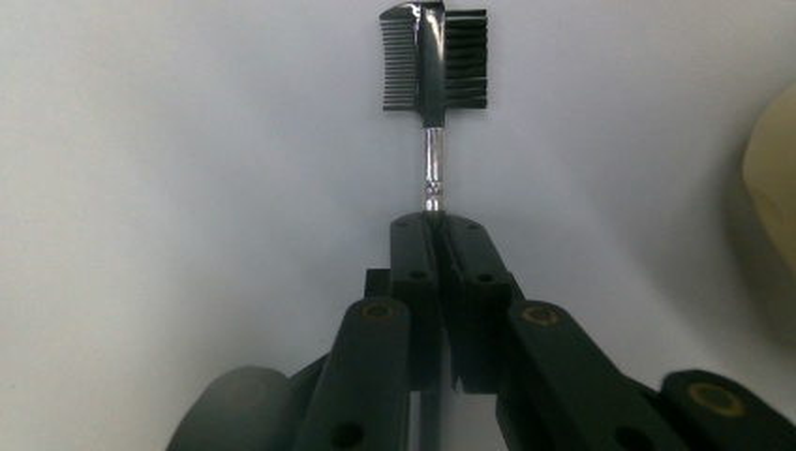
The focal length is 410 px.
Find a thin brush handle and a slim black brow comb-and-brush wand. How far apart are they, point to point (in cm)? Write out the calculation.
Thin brush handle: pixel (434, 134), depth ≈ 9.4 cm
Slim black brow comb-and-brush wand: pixel (434, 38), depth ≈ 8.3 cm
Gap in the image plane ≈ 1.7 cm
Depth gap = 9.4 − 8.3 = 1.1 cm
Straight-line distance = √(gap in the image plane² + depth gap²) = √(1.7² + 1.1²) = 2.0 cm
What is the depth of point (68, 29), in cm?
10.4
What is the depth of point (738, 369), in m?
0.106
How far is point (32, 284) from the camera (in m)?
0.116
